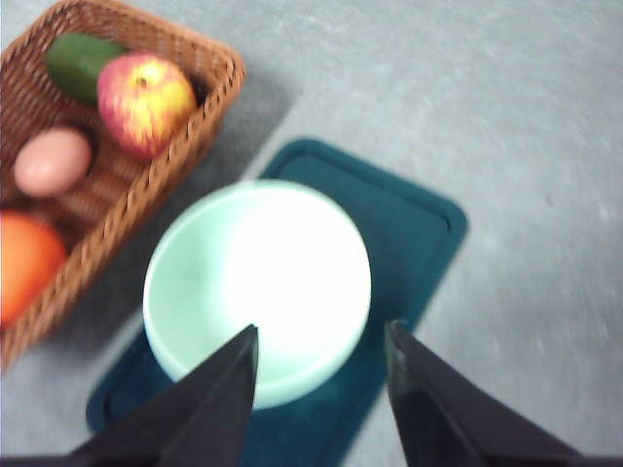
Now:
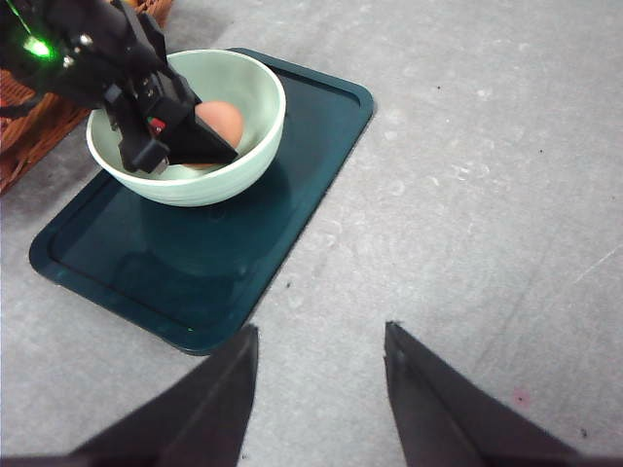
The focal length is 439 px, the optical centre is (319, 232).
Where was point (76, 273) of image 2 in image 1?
hidden
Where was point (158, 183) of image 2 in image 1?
hidden
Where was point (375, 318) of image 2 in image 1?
out of view
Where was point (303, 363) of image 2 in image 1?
out of view
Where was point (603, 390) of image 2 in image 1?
out of view
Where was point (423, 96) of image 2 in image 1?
[530, 215]
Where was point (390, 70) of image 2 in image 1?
[489, 172]
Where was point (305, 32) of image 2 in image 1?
[386, 110]
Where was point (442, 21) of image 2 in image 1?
[558, 96]
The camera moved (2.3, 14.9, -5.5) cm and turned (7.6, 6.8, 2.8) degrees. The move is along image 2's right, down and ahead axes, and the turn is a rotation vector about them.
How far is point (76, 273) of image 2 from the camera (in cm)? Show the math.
In image 1: hidden, so can't triangulate
Estimated depth ≈ 29.7 cm
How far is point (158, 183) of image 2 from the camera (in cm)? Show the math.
In image 1: hidden, so can't triangulate
Estimated depth ≈ 26.4 cm
